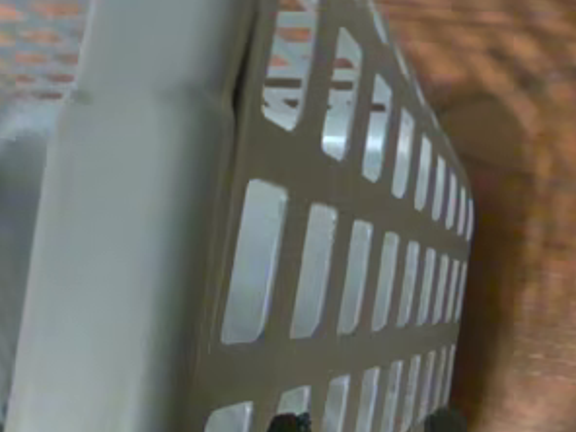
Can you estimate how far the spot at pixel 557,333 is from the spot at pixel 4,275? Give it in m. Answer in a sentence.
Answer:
The distance from the spot at pixel 4,275 to the spot at pixel 557,333 is 0.339 metres.
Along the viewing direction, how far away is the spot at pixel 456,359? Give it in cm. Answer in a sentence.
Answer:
The range from the camera to the spot at pixel 456,359 is 31.3 centimetres.
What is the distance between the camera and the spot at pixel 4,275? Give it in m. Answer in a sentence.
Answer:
From the lens, the spot at pixel 4,275 is about 0.430 metres away.
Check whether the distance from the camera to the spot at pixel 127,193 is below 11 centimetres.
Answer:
Yes.
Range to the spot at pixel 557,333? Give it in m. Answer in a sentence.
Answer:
From the viewpoint of this photo, the spot at pixel 557,333 is 0.289 metres away.
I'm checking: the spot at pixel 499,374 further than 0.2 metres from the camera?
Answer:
Yes.
